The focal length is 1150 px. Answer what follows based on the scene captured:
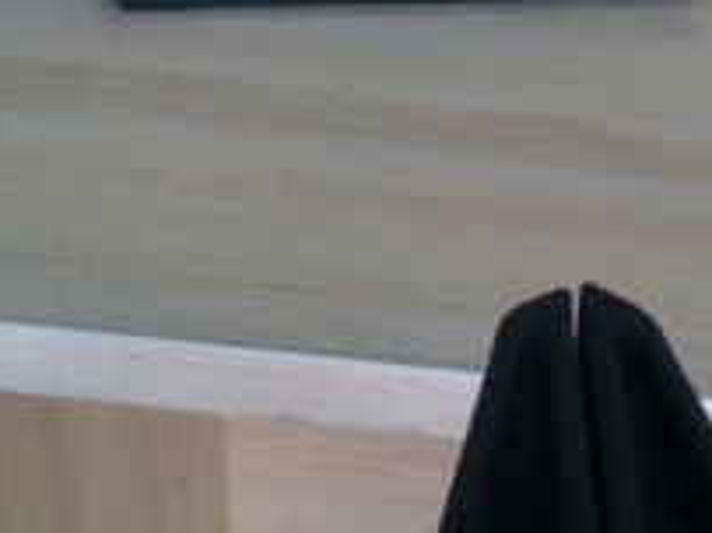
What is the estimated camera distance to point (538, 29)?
37.9 cm

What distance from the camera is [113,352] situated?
0.235 m

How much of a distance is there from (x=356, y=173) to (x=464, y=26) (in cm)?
10.7

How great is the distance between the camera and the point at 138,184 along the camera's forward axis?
0.286 meters

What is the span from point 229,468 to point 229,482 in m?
0.012

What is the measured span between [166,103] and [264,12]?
72 millimetres

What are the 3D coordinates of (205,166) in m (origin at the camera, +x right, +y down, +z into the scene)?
(-0.038, -0.024, 0.294)

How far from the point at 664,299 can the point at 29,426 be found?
302 mm

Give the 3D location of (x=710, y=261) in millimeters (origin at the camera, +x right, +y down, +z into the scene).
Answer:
(84, -1, 265)

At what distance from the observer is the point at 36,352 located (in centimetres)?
23.7

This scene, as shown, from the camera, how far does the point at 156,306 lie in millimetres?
243

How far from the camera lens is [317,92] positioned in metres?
0.332

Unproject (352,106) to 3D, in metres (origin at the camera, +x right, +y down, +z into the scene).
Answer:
(-0.001, -0.043, 0.326)

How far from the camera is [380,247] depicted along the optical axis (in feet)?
0.871

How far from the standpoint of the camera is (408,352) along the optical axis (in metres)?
0.232

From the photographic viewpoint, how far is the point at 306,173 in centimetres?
29.3
